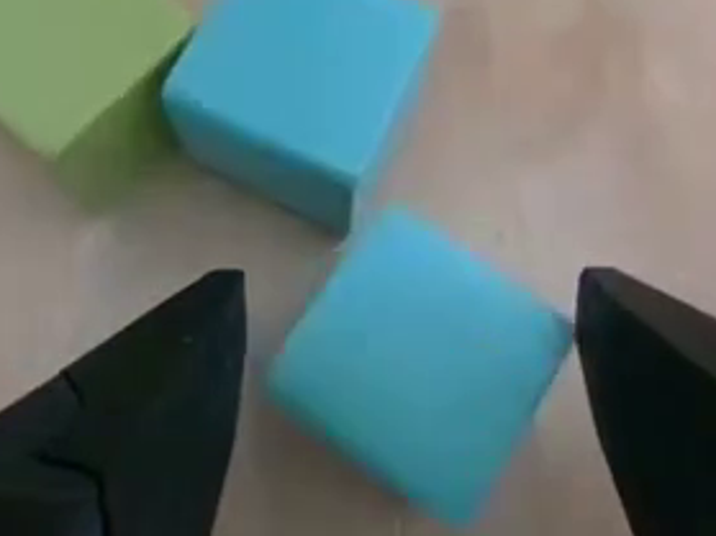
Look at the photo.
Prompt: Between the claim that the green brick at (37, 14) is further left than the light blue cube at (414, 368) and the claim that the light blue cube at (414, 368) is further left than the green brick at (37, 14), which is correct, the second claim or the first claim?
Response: the first claim

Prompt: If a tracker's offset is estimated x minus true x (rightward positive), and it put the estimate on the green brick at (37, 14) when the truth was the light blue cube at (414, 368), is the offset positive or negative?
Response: negative

